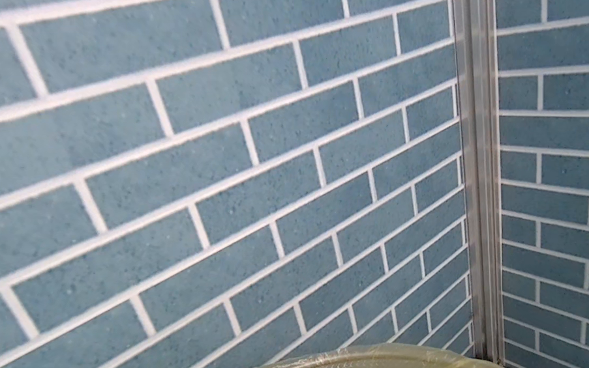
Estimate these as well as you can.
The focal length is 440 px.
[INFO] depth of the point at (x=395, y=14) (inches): 18
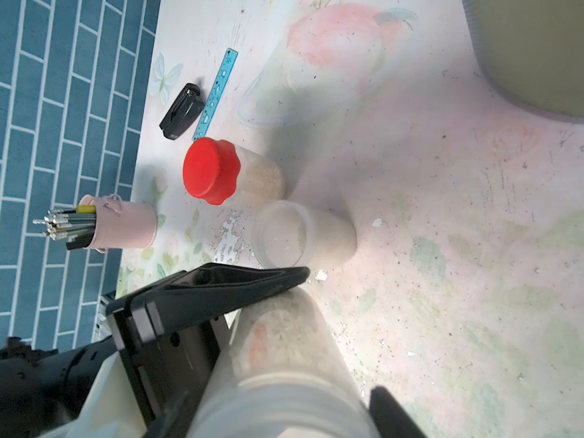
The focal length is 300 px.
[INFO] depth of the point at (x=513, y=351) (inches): 11
